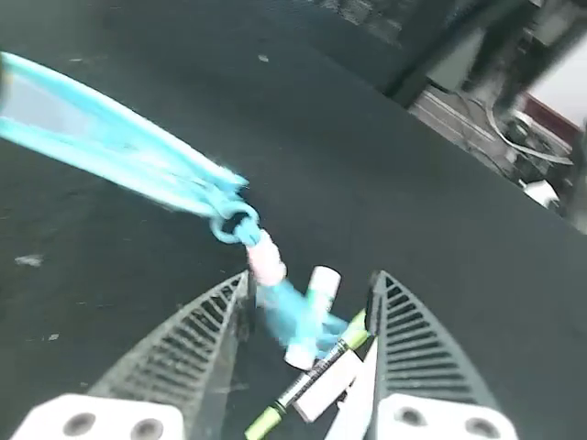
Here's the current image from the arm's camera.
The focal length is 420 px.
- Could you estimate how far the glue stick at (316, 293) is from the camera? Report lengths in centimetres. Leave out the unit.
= 34.3
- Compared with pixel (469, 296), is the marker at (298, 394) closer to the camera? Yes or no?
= Yes.
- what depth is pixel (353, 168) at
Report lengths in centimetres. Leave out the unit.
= 41.0
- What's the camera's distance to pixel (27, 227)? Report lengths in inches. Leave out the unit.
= 12.6
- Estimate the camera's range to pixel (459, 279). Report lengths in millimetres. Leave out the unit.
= 381
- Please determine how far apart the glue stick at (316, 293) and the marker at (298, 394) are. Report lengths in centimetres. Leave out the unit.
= 7.8
